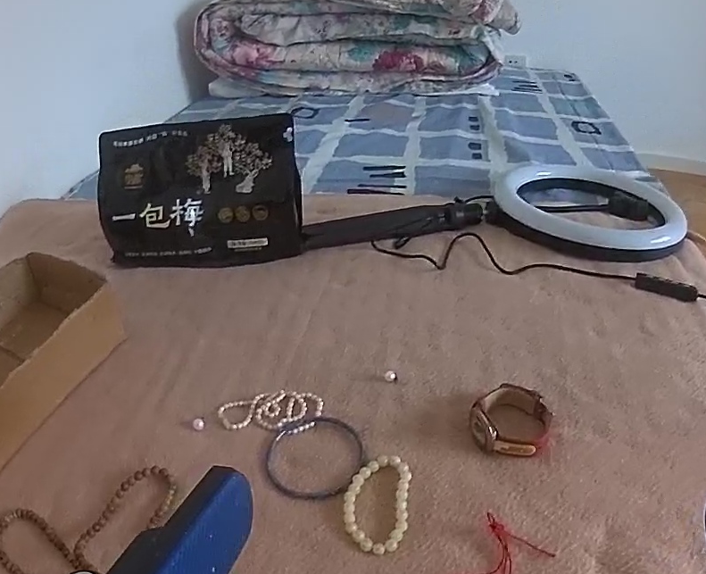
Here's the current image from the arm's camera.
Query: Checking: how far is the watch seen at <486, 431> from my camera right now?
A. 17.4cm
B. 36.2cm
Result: B
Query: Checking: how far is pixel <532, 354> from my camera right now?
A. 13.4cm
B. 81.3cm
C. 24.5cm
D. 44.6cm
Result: D
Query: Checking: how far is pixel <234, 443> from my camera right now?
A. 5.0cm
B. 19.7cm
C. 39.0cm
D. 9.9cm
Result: C
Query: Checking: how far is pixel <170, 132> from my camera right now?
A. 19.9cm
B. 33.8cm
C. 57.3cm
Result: C
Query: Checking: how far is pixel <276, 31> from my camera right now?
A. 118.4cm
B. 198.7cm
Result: A
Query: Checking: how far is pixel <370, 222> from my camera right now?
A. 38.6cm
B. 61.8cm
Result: B
